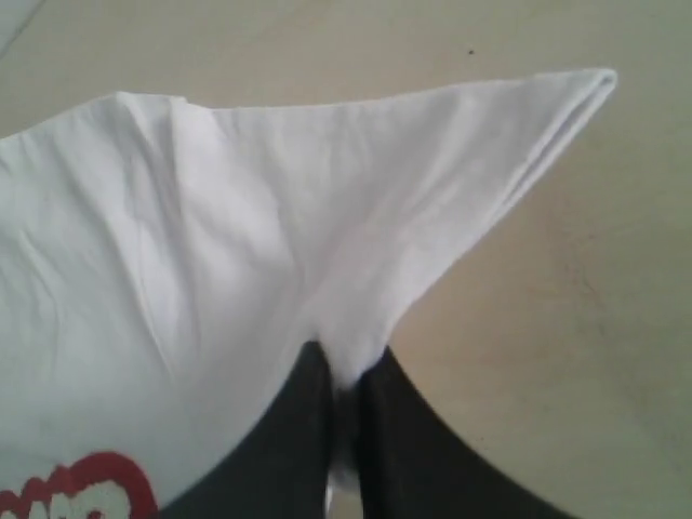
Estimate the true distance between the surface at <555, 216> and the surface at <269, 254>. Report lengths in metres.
0.10
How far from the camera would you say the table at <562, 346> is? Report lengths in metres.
0.15
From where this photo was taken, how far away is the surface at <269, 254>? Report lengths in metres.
0.20
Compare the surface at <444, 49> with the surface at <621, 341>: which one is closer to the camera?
surface at <621, 341>
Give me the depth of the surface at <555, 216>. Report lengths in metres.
0.15
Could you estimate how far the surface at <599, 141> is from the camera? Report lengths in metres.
0.14
